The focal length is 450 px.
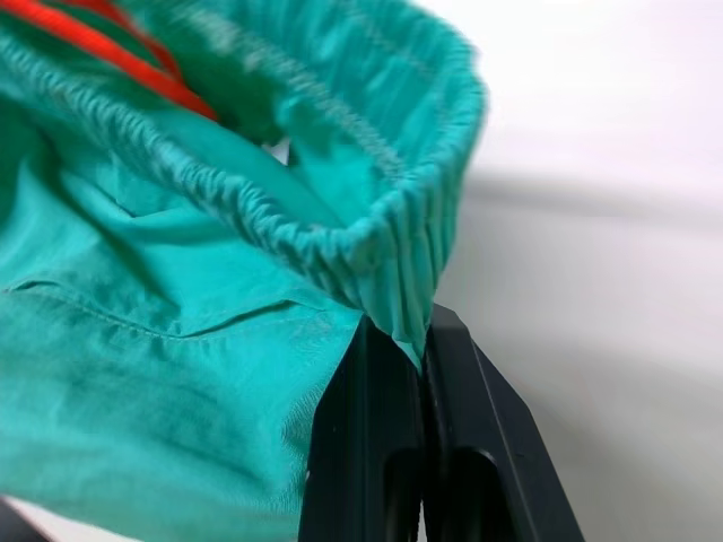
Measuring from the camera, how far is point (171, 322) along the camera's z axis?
11.9 cm

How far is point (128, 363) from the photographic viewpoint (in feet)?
0.383

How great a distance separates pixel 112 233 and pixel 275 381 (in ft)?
0.257

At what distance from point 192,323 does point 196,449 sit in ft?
0.108

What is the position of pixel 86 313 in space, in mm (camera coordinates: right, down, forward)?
(-78, 12, 128)

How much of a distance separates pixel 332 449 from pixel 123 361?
0.083 m

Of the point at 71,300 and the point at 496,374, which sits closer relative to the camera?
the point at 496,374

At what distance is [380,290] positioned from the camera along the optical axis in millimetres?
64

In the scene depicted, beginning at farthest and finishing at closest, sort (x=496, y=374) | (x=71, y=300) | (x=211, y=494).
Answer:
(x=71, y=300), (x=211, y=494), (x=496, y=374)

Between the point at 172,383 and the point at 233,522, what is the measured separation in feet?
0.123

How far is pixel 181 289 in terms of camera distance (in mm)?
123

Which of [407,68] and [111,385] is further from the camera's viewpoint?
[111,385]

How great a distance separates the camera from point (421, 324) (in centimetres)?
6.9

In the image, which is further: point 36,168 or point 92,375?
point 36,168

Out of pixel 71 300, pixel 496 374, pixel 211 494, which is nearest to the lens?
pixel 496 374

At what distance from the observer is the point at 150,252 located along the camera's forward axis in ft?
0.435

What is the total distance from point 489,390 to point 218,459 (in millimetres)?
63

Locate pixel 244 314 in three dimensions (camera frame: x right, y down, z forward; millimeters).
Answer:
(-28, 11, 113)

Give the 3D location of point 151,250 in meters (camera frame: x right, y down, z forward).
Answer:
(-0.061, -0.006, 0.133)

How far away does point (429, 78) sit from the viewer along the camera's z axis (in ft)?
0.219

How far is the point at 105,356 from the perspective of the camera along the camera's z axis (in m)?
0.120

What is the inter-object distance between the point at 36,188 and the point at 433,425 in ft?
0.529

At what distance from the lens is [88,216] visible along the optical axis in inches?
5.75
